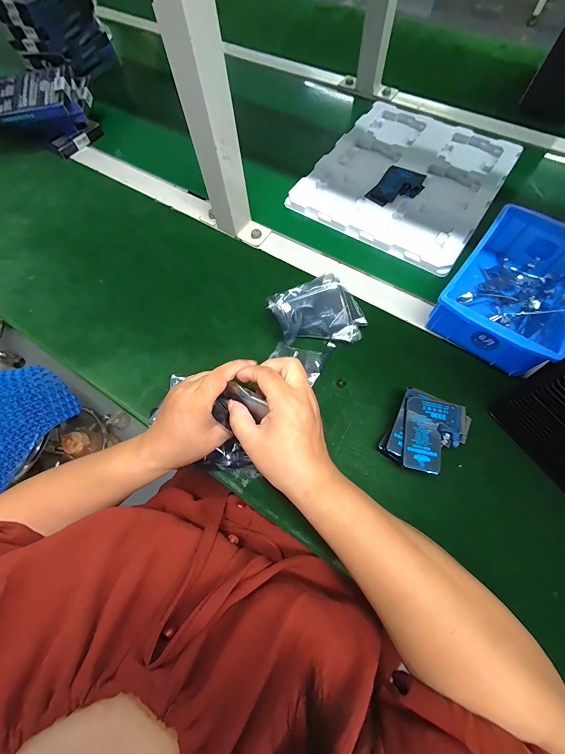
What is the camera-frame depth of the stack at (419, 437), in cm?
31.4
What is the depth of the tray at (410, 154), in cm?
48.4
